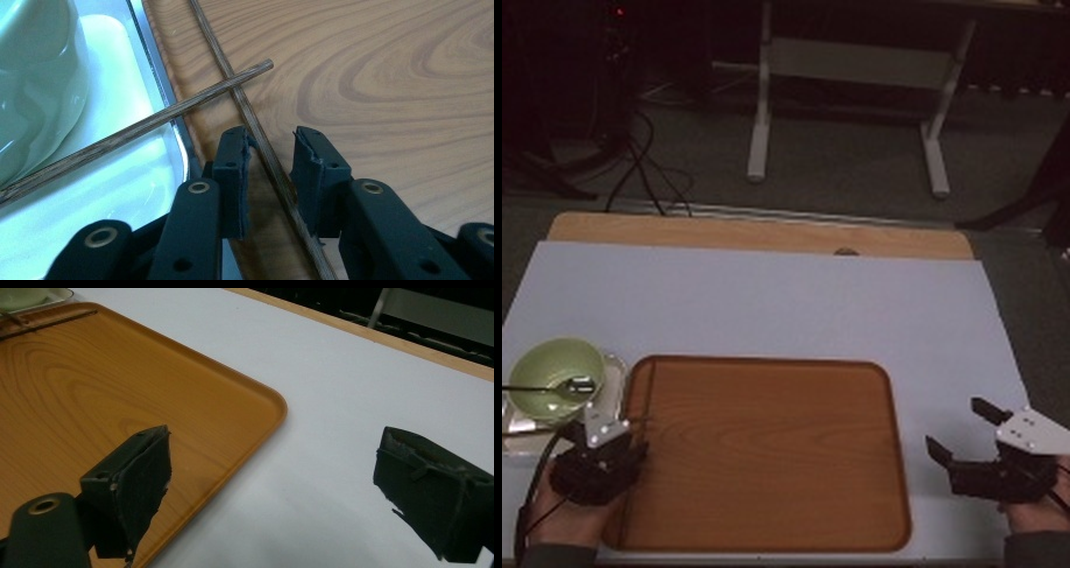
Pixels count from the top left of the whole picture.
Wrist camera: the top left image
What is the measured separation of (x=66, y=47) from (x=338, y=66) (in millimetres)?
122

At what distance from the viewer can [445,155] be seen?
4.66 inches

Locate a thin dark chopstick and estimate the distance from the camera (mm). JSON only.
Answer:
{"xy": [251, 119], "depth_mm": 122}

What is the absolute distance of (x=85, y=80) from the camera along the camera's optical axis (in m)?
0.11

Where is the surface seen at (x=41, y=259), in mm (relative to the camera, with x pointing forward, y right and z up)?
(98, -80, -47)

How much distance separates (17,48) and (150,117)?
5.1 cm

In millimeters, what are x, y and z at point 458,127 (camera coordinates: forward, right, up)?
(125, 105, 6)

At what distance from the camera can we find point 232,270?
100 mm

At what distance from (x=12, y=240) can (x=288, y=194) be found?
11.3cm

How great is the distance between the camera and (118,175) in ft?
0.37

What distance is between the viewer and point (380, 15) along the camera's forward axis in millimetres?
154

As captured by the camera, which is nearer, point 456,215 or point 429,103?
point 456,215

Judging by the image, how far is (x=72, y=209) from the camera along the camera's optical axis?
0.347 feet

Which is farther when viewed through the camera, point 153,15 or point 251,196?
point 153,15

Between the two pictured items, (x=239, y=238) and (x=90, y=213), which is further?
(x=90, y=213)

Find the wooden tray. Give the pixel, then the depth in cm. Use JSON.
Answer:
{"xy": [378, 75], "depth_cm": 13.6}

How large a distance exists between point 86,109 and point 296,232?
116 mm

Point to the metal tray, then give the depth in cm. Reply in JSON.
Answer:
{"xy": [127, 193], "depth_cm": 10.9}

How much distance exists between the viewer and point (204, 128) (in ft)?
0.39

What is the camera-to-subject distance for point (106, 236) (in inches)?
2.24
